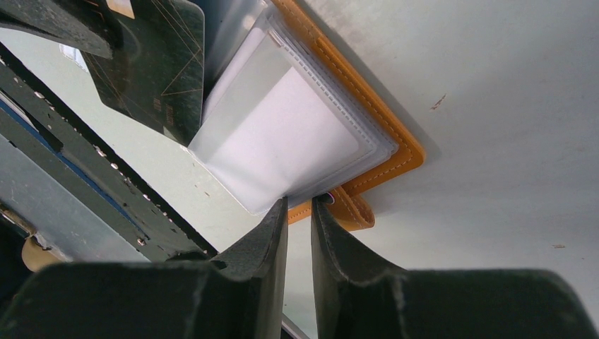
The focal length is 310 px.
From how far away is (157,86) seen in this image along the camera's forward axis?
12.6cm

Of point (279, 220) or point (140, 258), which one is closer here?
point (279, 220)

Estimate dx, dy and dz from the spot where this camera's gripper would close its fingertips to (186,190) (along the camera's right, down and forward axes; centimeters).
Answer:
(-7.9, -0.3, 6.2)

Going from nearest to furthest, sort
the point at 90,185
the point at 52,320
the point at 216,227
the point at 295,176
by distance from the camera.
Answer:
the point at 52,320 < the point at 295,176 < the point at 216,227 < the point at 90,185

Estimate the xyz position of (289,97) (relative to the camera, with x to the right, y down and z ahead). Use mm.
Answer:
(-4, -26, 109)

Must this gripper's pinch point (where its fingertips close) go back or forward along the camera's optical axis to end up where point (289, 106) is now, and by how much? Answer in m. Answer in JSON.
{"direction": "back", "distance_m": 0.038}

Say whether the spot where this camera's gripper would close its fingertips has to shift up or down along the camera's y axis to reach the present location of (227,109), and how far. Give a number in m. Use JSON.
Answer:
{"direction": "up", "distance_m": 0.042}

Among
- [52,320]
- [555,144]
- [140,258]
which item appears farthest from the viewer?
[140,258]

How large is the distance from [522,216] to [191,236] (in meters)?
0.231

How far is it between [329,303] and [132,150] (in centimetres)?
19.5

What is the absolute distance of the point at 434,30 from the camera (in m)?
0.088

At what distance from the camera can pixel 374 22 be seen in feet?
0.308

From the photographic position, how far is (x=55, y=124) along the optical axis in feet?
0.754

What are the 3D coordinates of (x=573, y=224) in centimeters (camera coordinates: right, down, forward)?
(9.8, 2.0, 10.8)

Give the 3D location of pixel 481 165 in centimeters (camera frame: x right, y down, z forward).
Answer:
(6.4, -0.1, 10.9)

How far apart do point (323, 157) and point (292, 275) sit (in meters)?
0.137

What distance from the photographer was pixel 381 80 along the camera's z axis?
0.342 ft

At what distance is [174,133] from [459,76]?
0.124 metres

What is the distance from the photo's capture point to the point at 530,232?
0.385ft

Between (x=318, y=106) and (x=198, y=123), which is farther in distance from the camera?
(x=198, y=123)

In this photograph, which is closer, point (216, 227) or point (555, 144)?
point (555, 144)

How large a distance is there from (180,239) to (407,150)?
8.85 inches

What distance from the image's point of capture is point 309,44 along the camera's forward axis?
0.334ft

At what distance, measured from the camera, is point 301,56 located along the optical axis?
0.327ft

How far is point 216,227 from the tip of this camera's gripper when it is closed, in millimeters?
104

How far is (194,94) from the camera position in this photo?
0.124 metres

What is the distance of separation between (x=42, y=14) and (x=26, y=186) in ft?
1.207
